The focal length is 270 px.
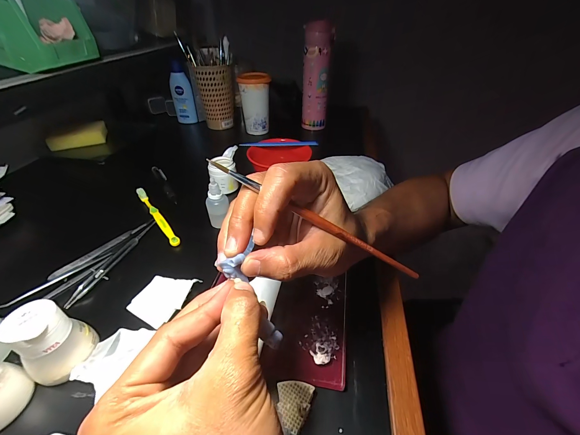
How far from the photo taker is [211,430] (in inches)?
4.15

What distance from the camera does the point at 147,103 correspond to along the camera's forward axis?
0.75 metres

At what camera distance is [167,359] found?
0.14 meters

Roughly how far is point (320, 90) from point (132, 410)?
0.64 m

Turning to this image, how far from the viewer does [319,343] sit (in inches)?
9.62

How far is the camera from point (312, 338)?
248 mm

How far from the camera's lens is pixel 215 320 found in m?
0.15

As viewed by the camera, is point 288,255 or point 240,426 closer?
point 240,426

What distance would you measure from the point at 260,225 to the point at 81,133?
24.84 inches

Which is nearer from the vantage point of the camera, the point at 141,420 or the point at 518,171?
the point at 141,420

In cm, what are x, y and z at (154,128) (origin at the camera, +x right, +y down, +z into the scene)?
(-35.4, -23.4, 69.3)

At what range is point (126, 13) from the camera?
1.938 ft

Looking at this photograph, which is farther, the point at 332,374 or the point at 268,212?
the point at 332,374

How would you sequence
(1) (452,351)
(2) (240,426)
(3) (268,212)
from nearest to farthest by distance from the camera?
(2) (240,426) → (3) (268,212) → (1) (452,351)

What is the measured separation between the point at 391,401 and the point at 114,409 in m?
0.20

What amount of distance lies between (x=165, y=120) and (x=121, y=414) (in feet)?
2.59

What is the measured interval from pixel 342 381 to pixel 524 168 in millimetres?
284

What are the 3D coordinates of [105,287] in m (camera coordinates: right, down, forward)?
(-0.213, 0.081, 0.306)

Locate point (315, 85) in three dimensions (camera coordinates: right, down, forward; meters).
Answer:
(0.059, -0.304, 0.610)

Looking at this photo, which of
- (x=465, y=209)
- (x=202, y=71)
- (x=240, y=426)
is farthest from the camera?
(x=202, y=71)

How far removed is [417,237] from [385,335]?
0.13m

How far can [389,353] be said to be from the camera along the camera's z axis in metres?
0.24

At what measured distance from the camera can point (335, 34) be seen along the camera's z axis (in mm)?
575
